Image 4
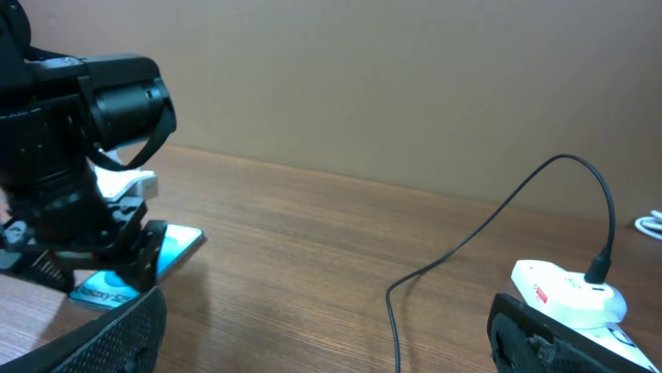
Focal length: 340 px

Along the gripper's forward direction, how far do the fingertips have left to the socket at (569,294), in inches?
6.4
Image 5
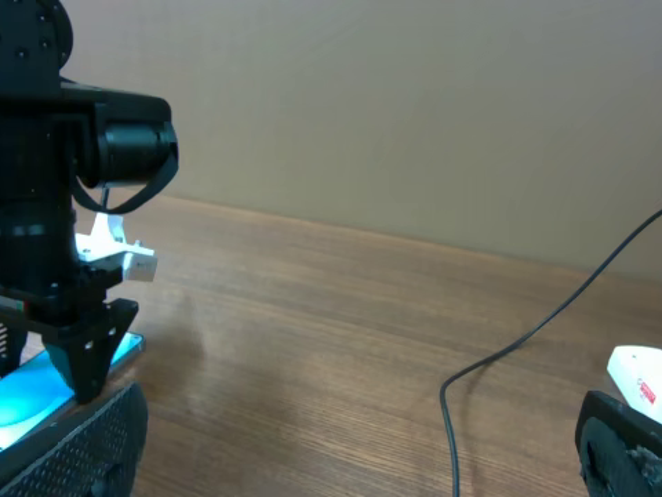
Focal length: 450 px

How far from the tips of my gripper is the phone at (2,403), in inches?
13.5
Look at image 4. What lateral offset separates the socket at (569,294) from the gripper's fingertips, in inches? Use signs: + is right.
+8.5
